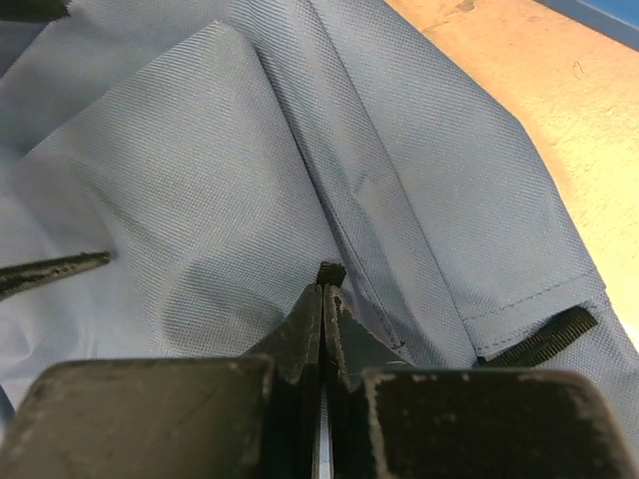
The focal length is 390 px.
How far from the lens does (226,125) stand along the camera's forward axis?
13.9 centimetres

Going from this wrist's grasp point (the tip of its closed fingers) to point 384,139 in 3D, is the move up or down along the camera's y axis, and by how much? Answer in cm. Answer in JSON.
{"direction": "up", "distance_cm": 5.8}

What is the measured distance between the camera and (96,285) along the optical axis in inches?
6.78

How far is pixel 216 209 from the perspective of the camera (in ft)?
0.455

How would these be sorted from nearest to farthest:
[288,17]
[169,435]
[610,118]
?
[169,435] → [288,17] → [610,118]

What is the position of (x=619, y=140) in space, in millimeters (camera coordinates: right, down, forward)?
(121, -44, 161)

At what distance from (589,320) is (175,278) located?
0.153 m

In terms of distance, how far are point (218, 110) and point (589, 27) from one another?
0.156 m

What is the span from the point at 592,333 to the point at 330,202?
111 mm

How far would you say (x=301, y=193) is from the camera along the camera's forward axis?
0.471 ft

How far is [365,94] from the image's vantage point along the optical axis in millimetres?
143

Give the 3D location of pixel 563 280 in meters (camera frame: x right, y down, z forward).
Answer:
(0.089, 0.013, 0.146)

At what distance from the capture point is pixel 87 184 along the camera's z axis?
0.150 m

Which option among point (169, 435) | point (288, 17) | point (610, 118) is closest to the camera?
point (169, 435)

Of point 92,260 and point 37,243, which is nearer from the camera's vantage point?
point 92,260

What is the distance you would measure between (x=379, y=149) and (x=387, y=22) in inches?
1.71

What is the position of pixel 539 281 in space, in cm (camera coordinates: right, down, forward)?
(8.1, 1.4, 14.8)

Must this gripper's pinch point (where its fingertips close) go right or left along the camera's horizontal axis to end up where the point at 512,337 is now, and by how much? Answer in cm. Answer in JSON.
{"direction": "right", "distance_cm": 7.4}

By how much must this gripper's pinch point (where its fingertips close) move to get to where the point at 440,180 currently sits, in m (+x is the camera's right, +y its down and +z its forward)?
(0.045, -0.043, 0.000)

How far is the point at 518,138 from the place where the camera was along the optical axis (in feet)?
0.470

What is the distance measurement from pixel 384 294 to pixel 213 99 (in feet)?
0.316

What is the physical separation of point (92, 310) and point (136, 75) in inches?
4.43

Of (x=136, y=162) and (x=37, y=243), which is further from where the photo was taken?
(x=37, y=243)

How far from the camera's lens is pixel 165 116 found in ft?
0.464

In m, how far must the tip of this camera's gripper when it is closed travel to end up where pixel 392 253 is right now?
0.030

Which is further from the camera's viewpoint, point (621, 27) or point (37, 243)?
point (37, 243)

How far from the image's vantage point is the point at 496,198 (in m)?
0.148
